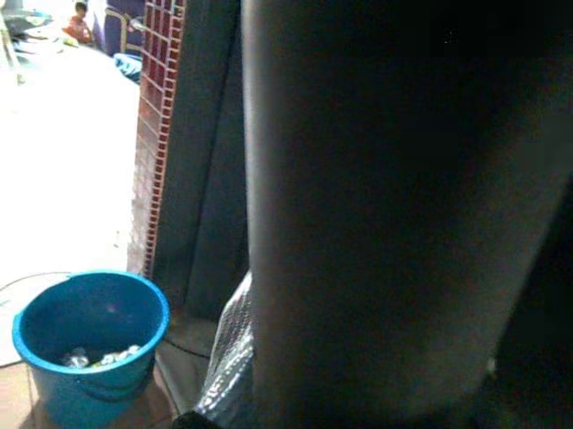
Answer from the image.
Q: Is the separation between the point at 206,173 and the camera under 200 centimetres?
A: Yes
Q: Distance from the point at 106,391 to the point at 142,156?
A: 51.0 centimetres
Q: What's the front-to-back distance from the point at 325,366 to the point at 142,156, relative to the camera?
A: 81.0 centimetres
